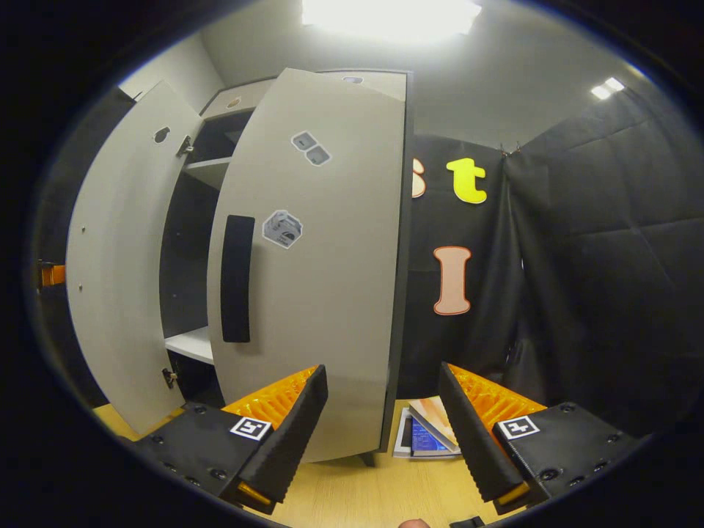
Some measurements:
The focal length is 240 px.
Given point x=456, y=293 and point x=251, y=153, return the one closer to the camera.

point x=251, y=153

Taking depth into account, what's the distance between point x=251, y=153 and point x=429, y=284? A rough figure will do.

87 centimetres

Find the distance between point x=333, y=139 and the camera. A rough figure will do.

31 centimetres

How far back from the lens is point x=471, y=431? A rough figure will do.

7 centimetres

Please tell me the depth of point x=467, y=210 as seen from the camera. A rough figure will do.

97 centimetres

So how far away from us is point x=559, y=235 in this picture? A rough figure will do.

61 centimetres

